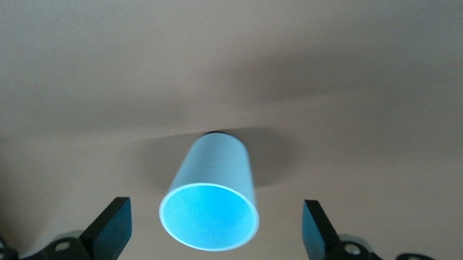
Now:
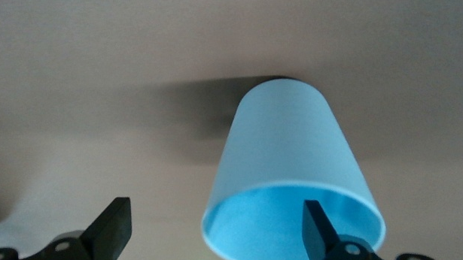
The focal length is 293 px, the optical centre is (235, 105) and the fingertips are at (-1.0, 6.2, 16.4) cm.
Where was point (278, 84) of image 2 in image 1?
[213, 136]
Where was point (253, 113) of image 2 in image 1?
[195, 153]
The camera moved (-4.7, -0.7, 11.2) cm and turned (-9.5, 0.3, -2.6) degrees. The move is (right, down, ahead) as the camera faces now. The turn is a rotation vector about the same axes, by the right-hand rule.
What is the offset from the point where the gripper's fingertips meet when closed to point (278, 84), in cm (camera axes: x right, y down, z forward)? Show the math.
Match in image 1: (213, 136)
Lens distortion: small
With the camera's turn undone = (213, 136) rotated by (9.5, -0.3, 2.6) degrees = (211, 86)
Shift in x = 211 - 278 = -67 px
Pixels from centre = 211 - 235 = -24 px
Depth = (focal length * move right - pixels from centre * move ahead) / shift = (293 * (-4.7) - (-24) * 11.2) / (-67) = (-1377.1 - (-268.8)) / (-67) = -1108.3 / (-67) = 16.5 cm
Right of the camera = (x - centre x) * depth / focal length = (278 - 235) * 16.5 / 293 = 2.4 cm
Down from the camera = (y - centre y) * depth / focal length = (84 - 105) * 16.5 / 293 = -1.2 cm
From the fingertips = (right, down, depth) - fingertips = (2.4, -1.2, 16.5) - (-1.0, 6.2, 16.4) = (3.4, -7.4, 0.1) cm
Is that point where the fingertips would close? no
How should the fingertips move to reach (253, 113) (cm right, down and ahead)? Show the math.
Match in image 1: (195, 153)
Lens distortion: small
With the camera's turn undone = (195, 153) rotated by (9.5, -0.3, 2.6) degrees = (193, 102)
Shift in x = 193 - 253 = -60 px
Pixels from centre = 193 - 235 = -42 px
Depth = (focal length * move right - pixels from centre * move ahead) / shift = (293 * (-4.7) - (-42) * 11.2) / (-60) = (-1377.1 - (-470.4)) / (-60) = -906.7 / (-60) = 15.1 cm
Right of the camera = (x - centre x) * depth / focal length = (253 - 235) * 15.1 / 293 = 0.9 cm
Down from the camera = (y - centre y) * depth / focal length = (113 - 105) * 15.1 / 293 = 0.4 cm
From the fingertips = (right, down, depth) - fingertips = (0.9, 0.4, 15.1) - (-1.0, 6.2, 16.4) = (1.9, -5.8, -1.3) cm
Is that point where the fingertips would close? no
